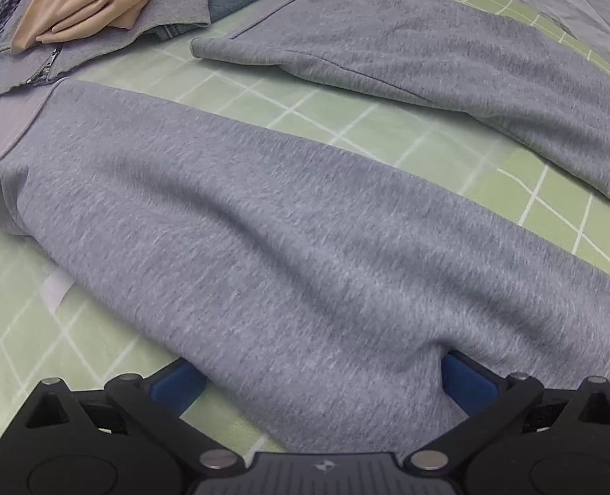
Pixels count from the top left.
pixel (299, 472) distance from lens (mm): 54
viewer distance to pixel (50, 394) (mm): 74
distance camera to pixel (422, 118) (mm): 210
camera depth of pixel (53, 327) (mm): 159
pixel (109, 53) depth from viewpoint (mm): 277
pixel (299, 16) z-depth (mm): 269
